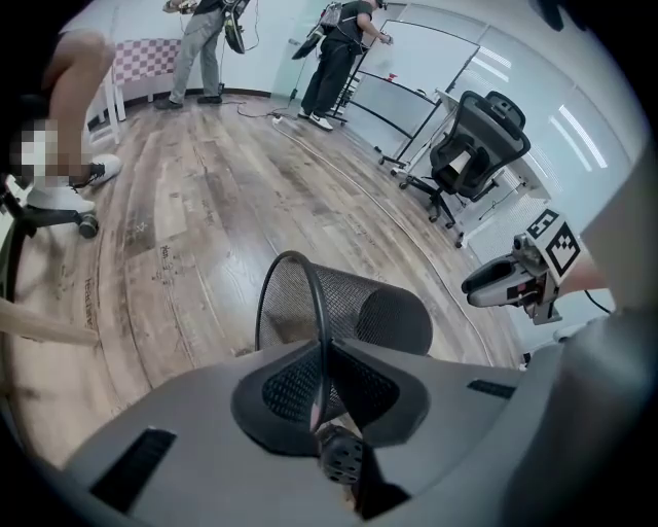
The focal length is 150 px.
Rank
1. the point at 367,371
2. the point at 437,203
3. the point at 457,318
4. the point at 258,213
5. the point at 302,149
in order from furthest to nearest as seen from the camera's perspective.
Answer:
the point at 437,203 → the point at 302,149 → the point at 457,318 → the point at 258,213 → the point at 367,371

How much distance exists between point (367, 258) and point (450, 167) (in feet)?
3.434

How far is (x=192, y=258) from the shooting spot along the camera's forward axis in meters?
0.311

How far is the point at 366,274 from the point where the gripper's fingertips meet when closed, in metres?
0.415

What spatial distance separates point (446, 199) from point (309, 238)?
69.28 inches

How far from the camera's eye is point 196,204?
383mm

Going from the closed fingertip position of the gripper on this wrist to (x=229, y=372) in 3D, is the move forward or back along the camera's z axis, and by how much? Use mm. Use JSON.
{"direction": "back", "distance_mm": 52}

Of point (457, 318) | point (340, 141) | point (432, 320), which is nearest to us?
point (432, 320)

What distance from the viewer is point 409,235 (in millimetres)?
784

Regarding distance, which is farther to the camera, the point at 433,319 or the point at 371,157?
the point at 371,157

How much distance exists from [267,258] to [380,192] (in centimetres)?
87.4

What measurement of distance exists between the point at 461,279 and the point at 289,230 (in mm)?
1087

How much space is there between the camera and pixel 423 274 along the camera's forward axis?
0.646 meters

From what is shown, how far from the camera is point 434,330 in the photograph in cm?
49.8

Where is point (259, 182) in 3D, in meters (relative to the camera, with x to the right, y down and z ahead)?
(-0.249, -0.315, 0.536)

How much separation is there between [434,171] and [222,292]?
1.452 metres

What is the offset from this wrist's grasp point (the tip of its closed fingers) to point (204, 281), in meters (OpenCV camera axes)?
(-0.280, -0.014, 0.190)

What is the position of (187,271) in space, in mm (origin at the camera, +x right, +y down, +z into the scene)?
(-317, 17, 293)

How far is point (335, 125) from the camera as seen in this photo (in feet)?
5.849

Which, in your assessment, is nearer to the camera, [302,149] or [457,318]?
[457,318]

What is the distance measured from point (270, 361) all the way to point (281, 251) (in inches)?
14.71

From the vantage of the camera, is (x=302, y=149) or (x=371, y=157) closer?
(x=302, y=149)

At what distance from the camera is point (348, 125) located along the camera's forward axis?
189.4cm

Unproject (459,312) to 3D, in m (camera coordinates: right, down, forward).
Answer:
(0.694, 0.250, 0.630)

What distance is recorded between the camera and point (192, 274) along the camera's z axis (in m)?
0.295

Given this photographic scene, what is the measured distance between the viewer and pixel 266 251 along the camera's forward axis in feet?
1.325

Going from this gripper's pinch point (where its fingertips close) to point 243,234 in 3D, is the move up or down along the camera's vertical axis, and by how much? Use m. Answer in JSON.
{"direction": "up", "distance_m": 0.137}
